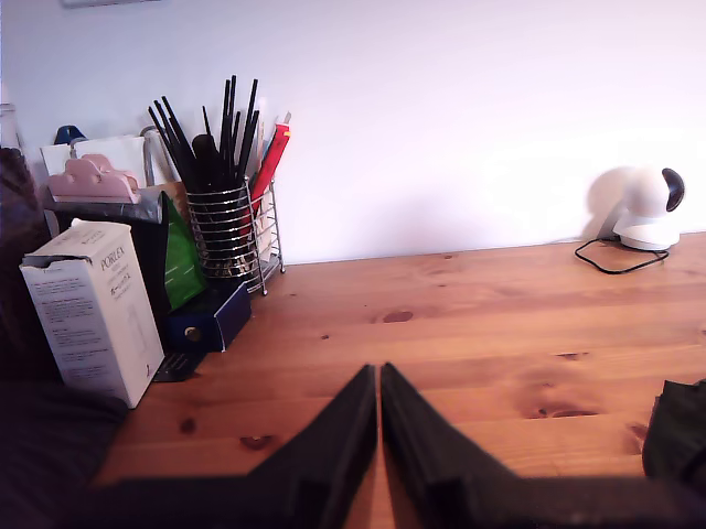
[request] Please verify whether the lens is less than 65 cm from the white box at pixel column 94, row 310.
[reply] yes
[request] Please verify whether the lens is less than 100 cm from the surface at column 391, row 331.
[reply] yes
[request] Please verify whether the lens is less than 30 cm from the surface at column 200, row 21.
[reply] no
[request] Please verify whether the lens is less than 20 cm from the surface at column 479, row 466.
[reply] yes
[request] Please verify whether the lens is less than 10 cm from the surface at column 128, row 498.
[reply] yes
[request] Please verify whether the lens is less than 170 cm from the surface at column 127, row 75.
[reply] yes
